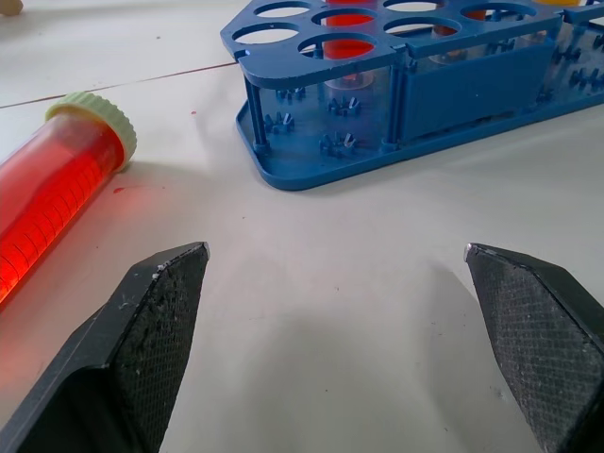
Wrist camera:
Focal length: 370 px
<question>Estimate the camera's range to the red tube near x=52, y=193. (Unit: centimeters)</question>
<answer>12.8</answer>
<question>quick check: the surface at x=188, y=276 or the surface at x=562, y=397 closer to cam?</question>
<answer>surface at x=562, y=397</answer>
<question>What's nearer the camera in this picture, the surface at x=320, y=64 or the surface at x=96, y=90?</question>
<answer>surface at x=320, y=64</answer>
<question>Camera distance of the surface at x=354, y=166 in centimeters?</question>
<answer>15.0</answer>
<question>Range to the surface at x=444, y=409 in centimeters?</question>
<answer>8.5</answer>
